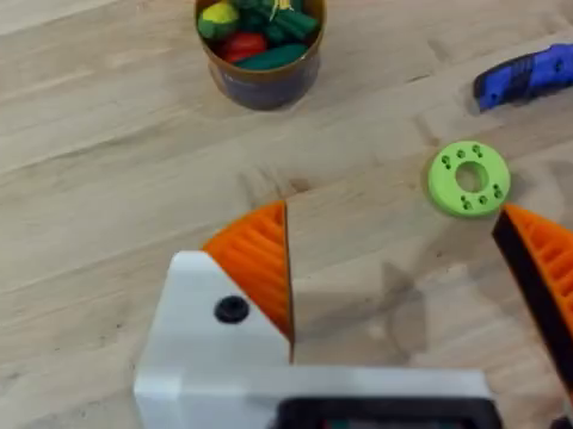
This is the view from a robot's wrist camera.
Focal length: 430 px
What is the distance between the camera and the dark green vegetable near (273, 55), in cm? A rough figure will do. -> 49 centimetres.
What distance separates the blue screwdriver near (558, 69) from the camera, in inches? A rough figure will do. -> 20 inches.
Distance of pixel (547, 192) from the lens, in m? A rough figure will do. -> 0.52 metres.
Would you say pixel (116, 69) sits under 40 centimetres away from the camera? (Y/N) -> N.
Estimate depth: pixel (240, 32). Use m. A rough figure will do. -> 0.48 metres.
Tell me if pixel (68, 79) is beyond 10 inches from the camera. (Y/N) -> Y.
